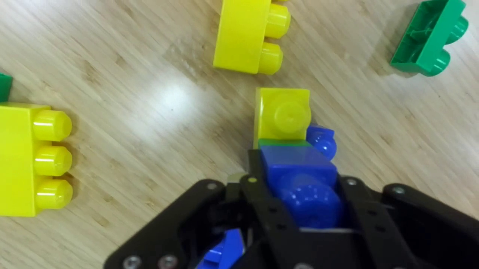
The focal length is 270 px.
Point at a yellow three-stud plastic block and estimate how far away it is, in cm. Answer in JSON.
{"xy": [35, 125], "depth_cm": 22.2}
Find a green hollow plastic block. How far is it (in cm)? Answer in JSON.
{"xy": [438, 24], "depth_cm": 23.5}
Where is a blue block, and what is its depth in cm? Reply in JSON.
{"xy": [320, 135], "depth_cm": 21.7}
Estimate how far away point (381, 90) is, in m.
0.274
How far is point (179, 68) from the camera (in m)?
0.252
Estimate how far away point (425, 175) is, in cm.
29.8
